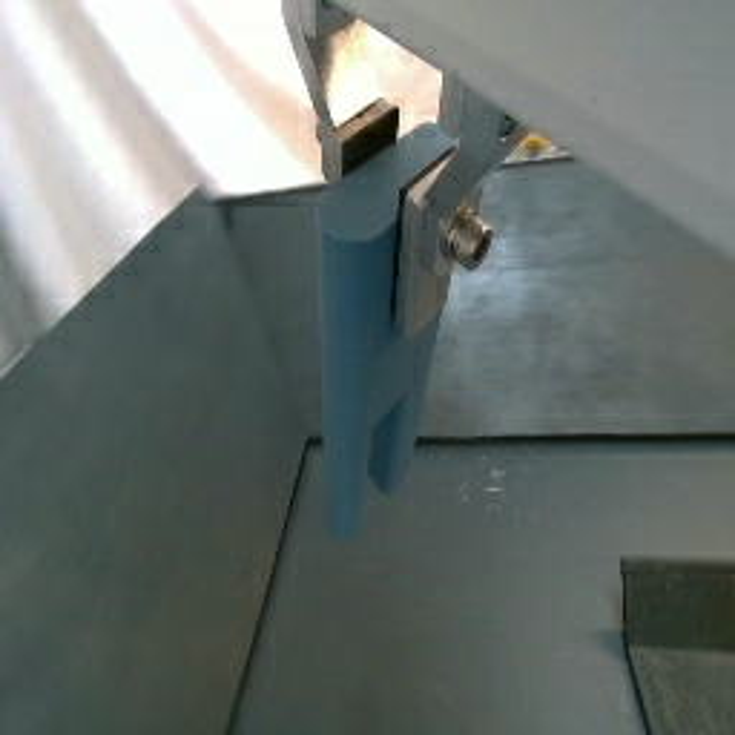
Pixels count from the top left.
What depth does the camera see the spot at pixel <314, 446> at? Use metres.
0.450

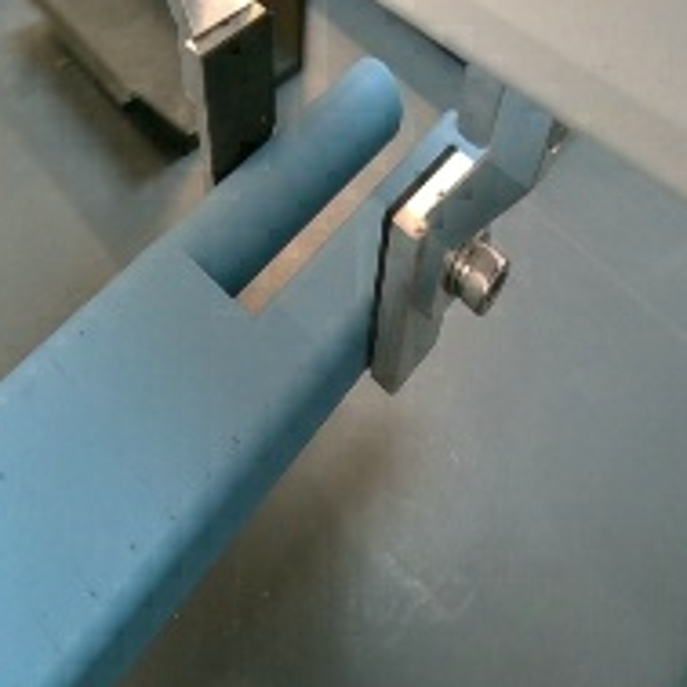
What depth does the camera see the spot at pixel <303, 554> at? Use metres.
0.186

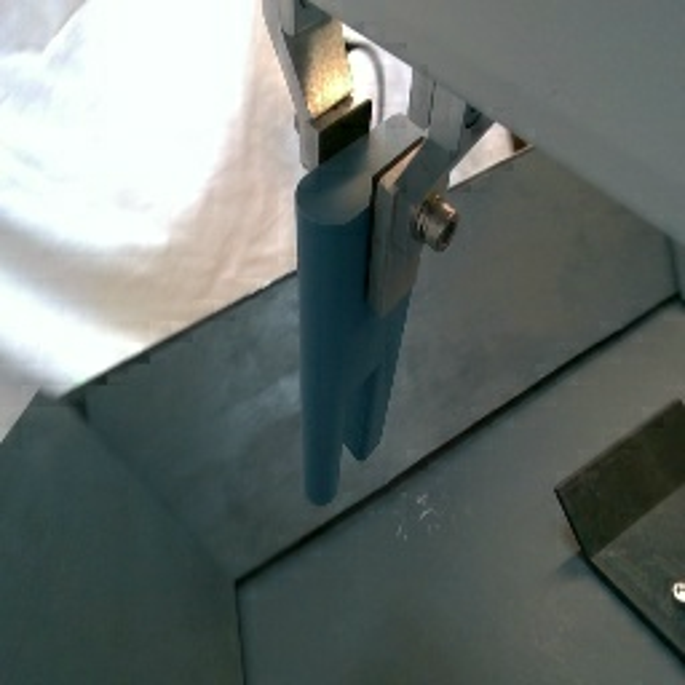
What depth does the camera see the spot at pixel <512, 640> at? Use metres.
0.275

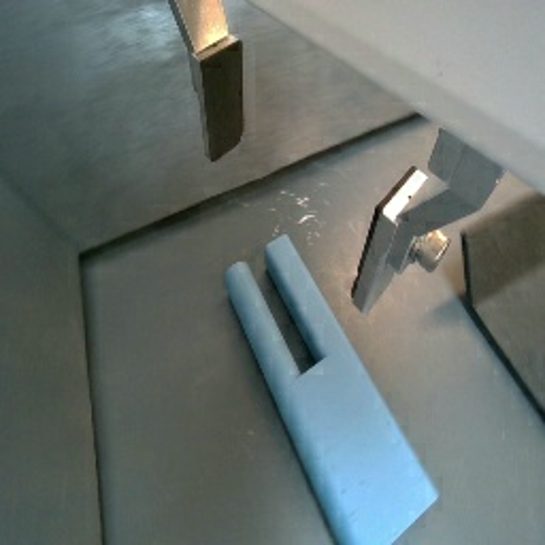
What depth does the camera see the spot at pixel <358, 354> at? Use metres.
0.220

